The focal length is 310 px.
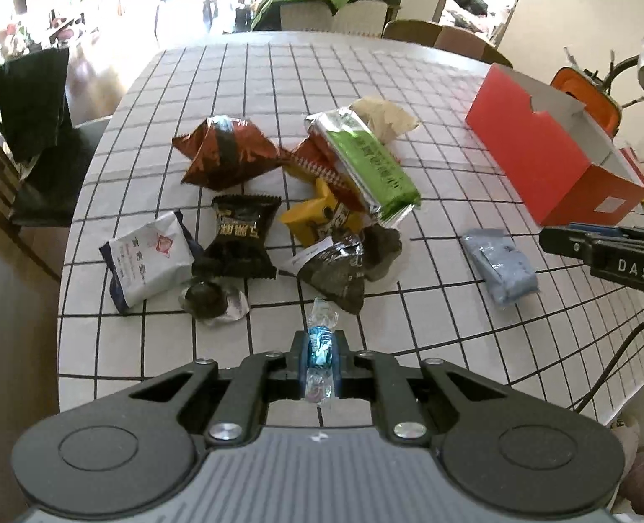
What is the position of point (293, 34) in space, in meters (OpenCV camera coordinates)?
(-0.057, -0.458, 0.513)

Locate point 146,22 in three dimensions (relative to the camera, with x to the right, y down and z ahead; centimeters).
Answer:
(-197.5, -270.6, 234.3)

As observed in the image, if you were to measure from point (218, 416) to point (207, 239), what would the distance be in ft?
0.666

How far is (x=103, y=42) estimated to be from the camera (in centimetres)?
224.5

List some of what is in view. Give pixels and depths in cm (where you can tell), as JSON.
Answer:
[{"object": "green bar", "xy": [366, 161], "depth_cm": 24.3}, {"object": "black packet", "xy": [242, 234], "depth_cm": 21.1}, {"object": "brown-red bag", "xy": [223, 150], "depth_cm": 22.8}, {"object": "clear twist wrapper", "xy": [320, 347]}, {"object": "white packet", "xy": [148, 259], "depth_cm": 20.8}, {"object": "yellow packet", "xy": [318, 217], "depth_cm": 23.5}]

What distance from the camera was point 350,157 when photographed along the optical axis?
0.787 feet

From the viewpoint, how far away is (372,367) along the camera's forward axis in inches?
3.79

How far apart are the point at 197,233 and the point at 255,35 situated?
1.621 ft

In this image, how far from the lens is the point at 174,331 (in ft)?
0.663

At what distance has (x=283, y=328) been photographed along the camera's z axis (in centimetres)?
21.7

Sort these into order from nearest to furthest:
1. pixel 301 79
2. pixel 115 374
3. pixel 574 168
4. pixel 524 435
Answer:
pixel 524 435 < pixel 115 374 < pixel 574 168 < pixel 301 79

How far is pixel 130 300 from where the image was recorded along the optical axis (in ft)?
0.639

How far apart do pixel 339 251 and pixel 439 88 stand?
43.9 centimetres

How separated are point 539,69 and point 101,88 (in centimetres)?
283.8

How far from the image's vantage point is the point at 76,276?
0.679ft

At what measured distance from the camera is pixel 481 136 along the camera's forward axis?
39.3 cm

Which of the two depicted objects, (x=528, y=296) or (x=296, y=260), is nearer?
(x=296, y=260)

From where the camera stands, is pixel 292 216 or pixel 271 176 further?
pixel 271 176
